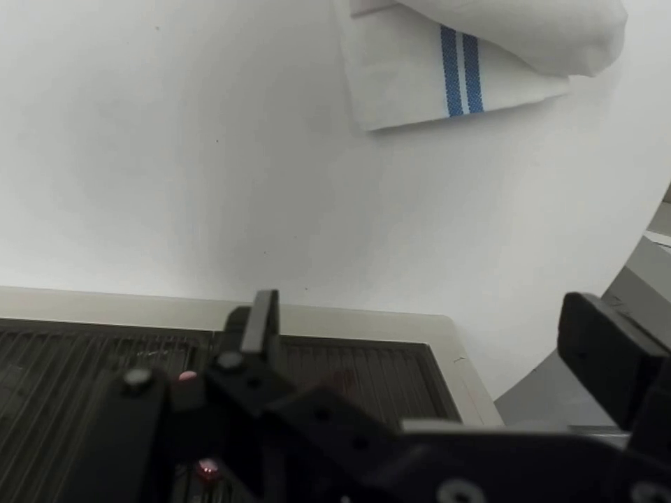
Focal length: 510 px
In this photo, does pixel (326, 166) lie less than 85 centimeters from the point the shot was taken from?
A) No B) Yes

B

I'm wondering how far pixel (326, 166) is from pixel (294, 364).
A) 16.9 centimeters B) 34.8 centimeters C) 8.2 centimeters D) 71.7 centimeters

A

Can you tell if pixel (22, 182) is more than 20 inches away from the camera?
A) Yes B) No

B

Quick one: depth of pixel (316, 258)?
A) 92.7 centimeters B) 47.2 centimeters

B

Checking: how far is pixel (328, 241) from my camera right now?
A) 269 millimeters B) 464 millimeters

B

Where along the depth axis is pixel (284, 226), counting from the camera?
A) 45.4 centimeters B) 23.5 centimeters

A

